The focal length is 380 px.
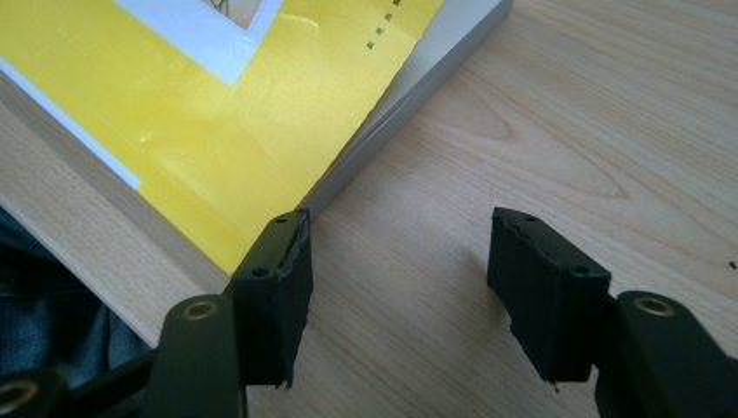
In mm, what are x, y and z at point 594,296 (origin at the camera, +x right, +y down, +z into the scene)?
(38, 15, 63)

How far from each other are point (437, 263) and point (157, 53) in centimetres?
11.0

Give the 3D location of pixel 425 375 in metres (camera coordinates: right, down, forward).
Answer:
(0.015, 0.044, 0.100)

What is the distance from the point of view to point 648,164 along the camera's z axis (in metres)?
0.12

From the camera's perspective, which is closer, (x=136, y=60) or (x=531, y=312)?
(x=531, y=312)

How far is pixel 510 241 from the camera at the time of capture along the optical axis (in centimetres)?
8.2

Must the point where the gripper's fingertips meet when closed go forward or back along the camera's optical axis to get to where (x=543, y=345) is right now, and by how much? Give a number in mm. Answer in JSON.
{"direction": "back", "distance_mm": 43}

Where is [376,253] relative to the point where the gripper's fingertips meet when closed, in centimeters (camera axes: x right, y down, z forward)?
(-0.6, 0.7, 0.1)

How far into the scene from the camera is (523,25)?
0.15 metres

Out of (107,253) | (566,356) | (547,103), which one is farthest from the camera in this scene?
(547,103)

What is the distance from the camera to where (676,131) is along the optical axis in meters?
0.13

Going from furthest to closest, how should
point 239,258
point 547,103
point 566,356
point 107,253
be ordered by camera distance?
point 547,103 > point 107,253 > point 239,258 > point 566,356

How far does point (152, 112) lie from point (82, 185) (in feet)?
0.12

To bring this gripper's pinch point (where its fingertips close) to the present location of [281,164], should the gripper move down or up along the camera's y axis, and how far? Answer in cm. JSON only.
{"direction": "up", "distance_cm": 1.9}

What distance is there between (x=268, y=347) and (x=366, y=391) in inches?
1.71

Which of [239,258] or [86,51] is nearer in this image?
[239,258]

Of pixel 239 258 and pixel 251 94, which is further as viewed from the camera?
pixel 251 94

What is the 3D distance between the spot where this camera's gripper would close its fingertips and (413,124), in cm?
4.2

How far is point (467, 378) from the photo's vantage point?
9.9 centimetres

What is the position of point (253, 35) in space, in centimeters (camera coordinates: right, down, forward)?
(-3.6, -5.4, 11.8)

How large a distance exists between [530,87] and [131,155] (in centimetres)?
13.6

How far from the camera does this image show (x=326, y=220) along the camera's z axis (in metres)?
0.12

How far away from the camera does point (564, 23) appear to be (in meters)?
0.15

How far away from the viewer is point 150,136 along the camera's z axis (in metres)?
0.11

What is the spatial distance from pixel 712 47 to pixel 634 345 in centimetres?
15.6

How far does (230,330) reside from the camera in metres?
0.06

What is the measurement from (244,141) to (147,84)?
3.9 cm
